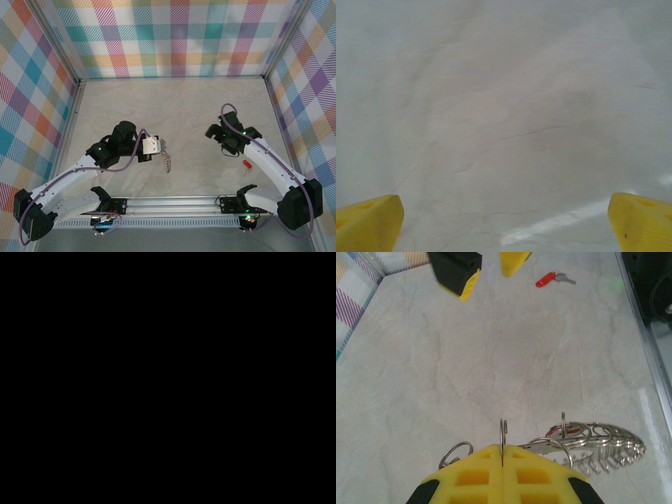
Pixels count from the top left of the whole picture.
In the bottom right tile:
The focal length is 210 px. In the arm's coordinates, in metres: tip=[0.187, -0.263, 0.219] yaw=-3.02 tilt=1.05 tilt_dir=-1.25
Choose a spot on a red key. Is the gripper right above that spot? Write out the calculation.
Red key: at (546, 279)
Where the gripper would land: (554, 488)
Offset right in the picture ≈ 0.042 m (measured in the arm's xy plane; from this camera angle, the point appears left of the landing spot)
Offset up in the picture ≈ 0.398 m
Picture right, in the arm's axes = (cos(yaw), sin(yaw)) = (cos(-3.02), sin(-3.02)) = (-0.993, -0.121)
Picture up, in the arm's axes = (-sin(yaw), cos(yaw)) = (0.121, -0.993)
Move = offset right × picture right + offset up × picture up = 0.042 × (-0.993, -0.121) + 0.398 × (0.121, -0.993) = (0.006, -0.400) m
New position = tip + move = (0.187, -0.263) + (0.006, -0.400) = (0.193, -0.663) m
Length of the move = √(0.006² + (-0.400)²) = 0.400 m
Lined up (within 0.02 m)? 0.400 ≥ 0.02, so no
